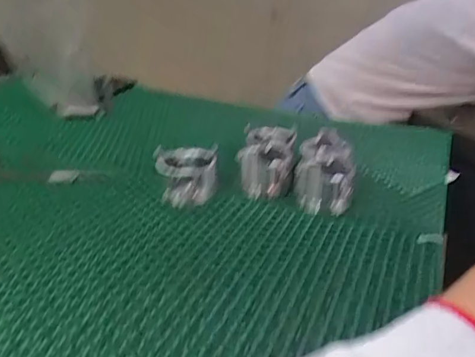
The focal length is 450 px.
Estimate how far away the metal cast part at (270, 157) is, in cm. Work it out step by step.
Opposite edges: (267, 126), (267, 199)
True size ≈ 9.1 cm
Size in pixels = 199 − 126 = 73 px
Depth = focal length × true size ÷ size in pixels = 450 × 9.1 ÷ 73 = 56.1 cm
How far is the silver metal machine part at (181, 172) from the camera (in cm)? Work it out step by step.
Opposite edges: (155, 170), (217, 170)
True size ≈ 6.8 cm
Size in pixels = 217 − 155 = 62 px
Depth = focal length × true size ÷ size in pixels = 450 × 6.8 ÷ 62 = 49.4 cm
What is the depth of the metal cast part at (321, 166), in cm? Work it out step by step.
Opposite edges: (332, 128), (332, 215)
True size ≈ 10.5 cm
Size in pixels = 215 − 128 = 87 px
Depth = focal length × true size ÷ size in pixels = 450 × 10.5 ÷ 87 = 54.3 cm
